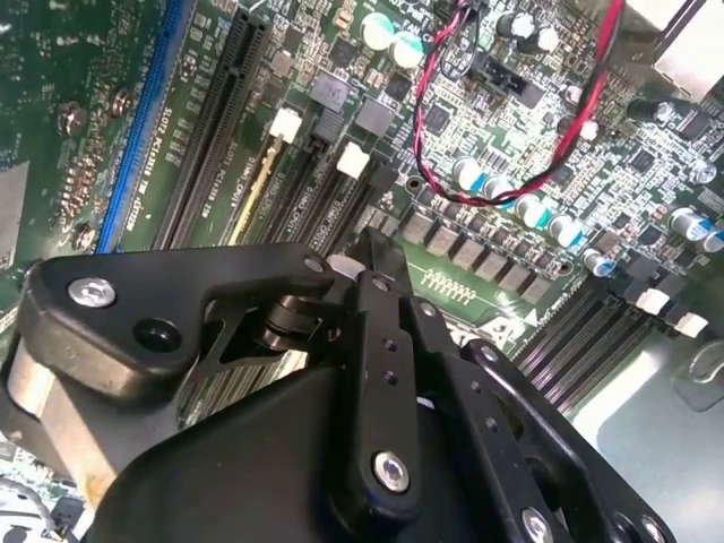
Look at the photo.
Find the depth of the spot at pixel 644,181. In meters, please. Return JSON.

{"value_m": 0.148}

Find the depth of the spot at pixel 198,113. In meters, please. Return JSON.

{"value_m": 0.129}

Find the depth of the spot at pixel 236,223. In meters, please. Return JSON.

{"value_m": 0.149}

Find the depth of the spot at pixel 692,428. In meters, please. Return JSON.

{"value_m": 0.162}

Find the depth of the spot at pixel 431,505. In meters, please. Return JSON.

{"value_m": 0.067}

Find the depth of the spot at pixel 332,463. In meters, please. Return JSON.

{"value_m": 0.066}

